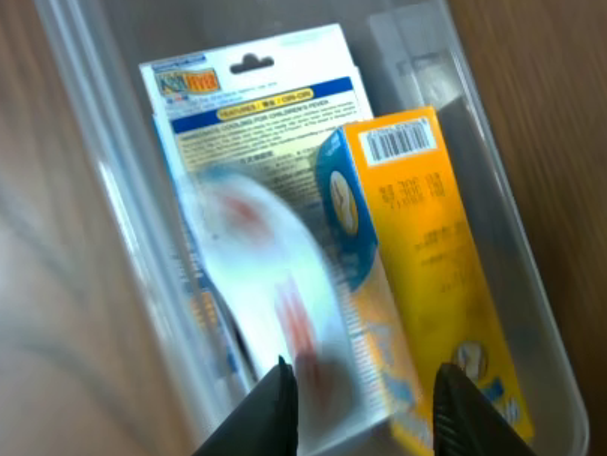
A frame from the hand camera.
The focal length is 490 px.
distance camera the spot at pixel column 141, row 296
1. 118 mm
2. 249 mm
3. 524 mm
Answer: 2. 249 mm
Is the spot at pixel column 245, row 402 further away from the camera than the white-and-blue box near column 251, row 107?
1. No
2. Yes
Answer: 1. No
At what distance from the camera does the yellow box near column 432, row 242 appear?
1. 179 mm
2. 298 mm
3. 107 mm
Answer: 1. 179 mm
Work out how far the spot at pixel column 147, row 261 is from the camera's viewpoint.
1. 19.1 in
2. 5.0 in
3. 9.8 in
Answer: 3. 9.8 in
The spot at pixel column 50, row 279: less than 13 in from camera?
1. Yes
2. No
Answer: 1. Yes
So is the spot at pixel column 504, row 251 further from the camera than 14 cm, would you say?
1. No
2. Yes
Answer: 2. Yes
